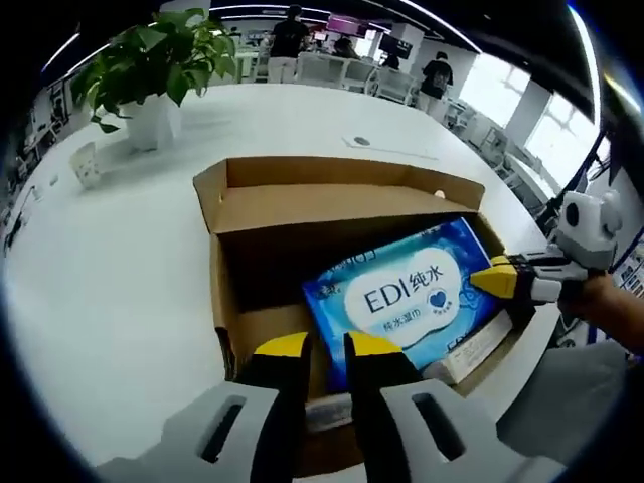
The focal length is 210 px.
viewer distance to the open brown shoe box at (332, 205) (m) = 0.189
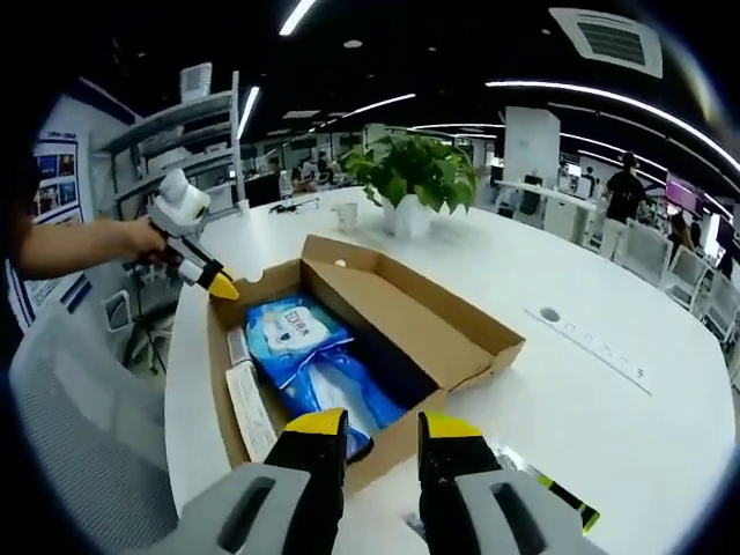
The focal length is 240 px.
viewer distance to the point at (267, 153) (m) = 5.159
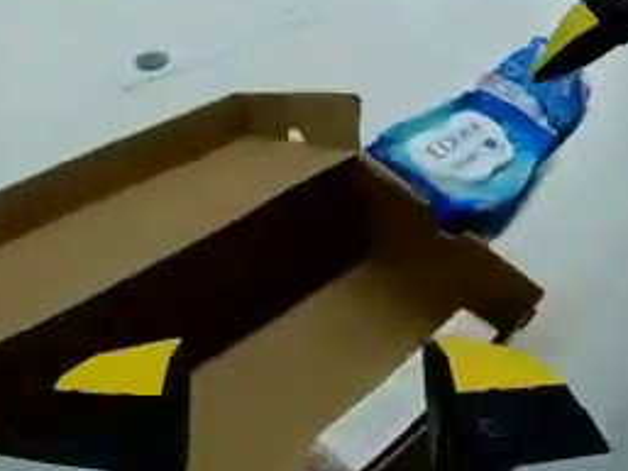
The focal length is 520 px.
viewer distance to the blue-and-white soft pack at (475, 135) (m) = 0.439
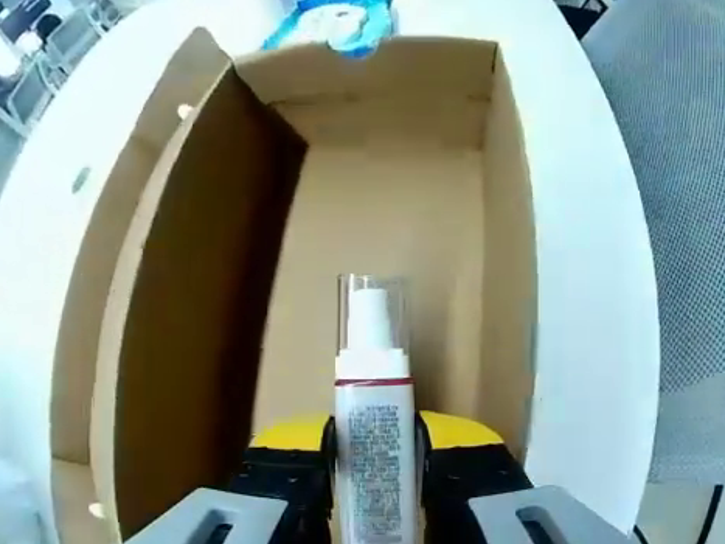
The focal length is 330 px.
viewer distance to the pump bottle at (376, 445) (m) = 0.098
